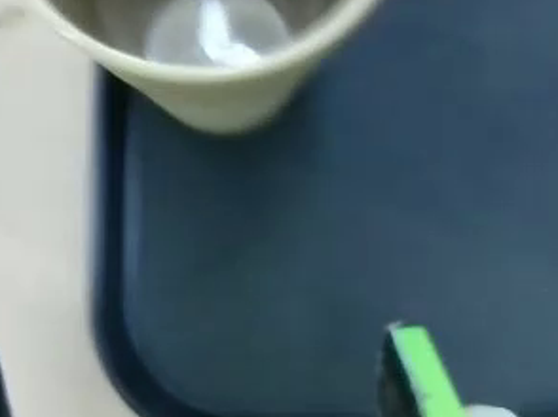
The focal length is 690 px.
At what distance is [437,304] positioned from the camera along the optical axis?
0.950 feet

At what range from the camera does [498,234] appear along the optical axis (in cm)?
29.3

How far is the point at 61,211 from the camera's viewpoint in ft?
0.92

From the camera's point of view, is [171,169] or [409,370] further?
[171,169]

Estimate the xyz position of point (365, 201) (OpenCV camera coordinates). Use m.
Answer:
(0.036, -0.002, 0.289)

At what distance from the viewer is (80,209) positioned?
0.28 m

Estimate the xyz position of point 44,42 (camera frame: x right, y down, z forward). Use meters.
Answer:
(-0.101, -0.072, 0.282)

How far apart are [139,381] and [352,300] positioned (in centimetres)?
9.3

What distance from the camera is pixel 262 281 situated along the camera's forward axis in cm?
28.5

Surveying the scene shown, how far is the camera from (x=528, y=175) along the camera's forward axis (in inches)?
11.61

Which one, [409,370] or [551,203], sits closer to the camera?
[409,370]

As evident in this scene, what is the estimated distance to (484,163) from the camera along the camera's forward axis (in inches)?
11.54

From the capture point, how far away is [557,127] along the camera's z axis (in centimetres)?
29.6

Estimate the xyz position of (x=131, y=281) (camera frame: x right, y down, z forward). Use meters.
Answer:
(-0.060, 0.031, 0.281)

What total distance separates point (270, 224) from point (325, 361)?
62 mm

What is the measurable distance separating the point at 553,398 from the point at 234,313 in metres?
0.15

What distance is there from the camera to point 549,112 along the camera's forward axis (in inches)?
11.66

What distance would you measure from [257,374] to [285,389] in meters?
0.01

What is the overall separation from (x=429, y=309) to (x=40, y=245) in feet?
0.55

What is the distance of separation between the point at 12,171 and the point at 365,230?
0.15m
